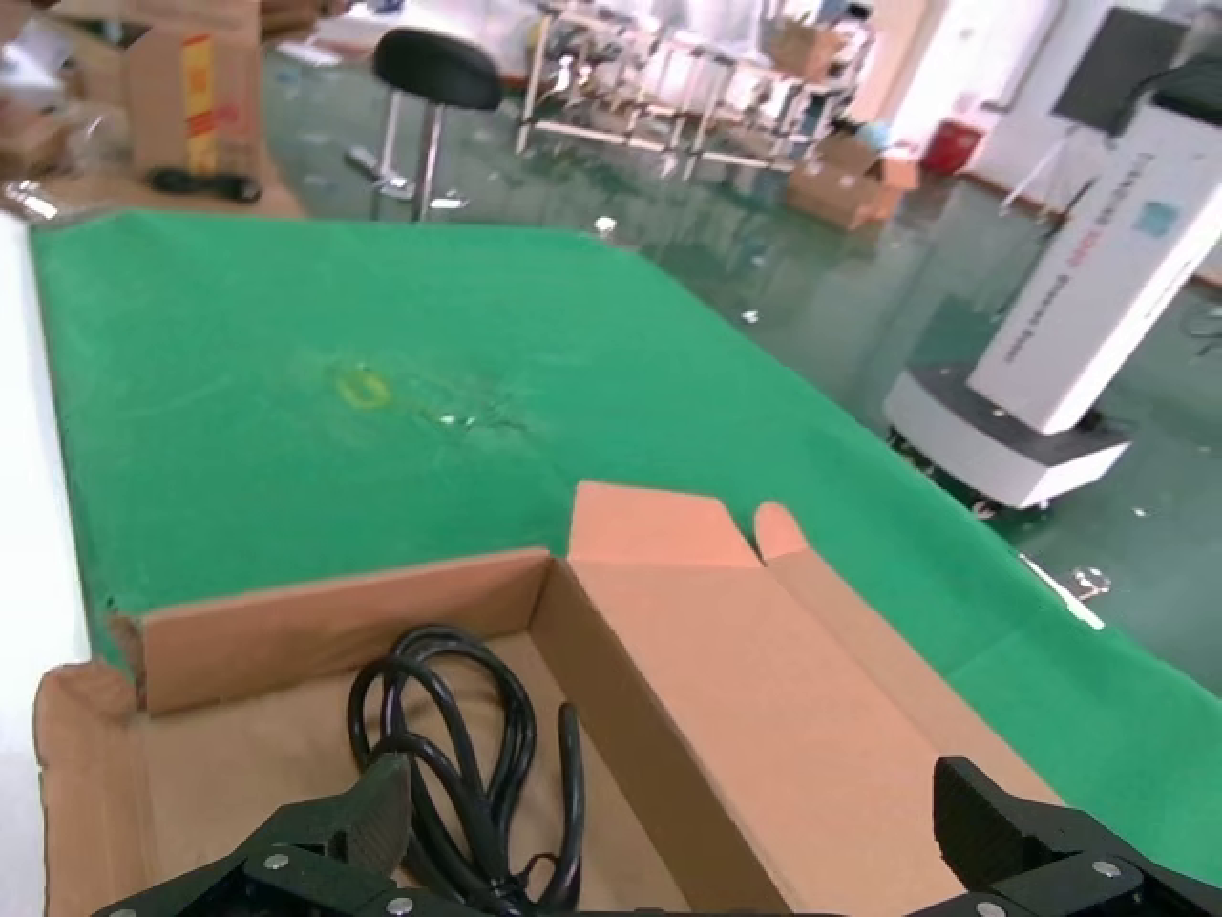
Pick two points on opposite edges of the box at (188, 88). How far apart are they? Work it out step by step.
Real size ≈ 31.2 cm
Edge pixels: (84, 88), (260, 88)
Apparent size = 260 - 84 = 176 px
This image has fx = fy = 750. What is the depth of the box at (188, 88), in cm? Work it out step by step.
Depth = focal length × real size / apparent size = 750 × 31.2 / 176 = 133.0 cm
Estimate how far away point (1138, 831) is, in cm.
39.3
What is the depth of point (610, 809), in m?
0.32
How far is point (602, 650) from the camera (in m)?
0.34
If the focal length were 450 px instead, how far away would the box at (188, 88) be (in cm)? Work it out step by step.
Depth = focal length × real size / apparent size = 450 × 31.2 / 176 = 79.8 cm
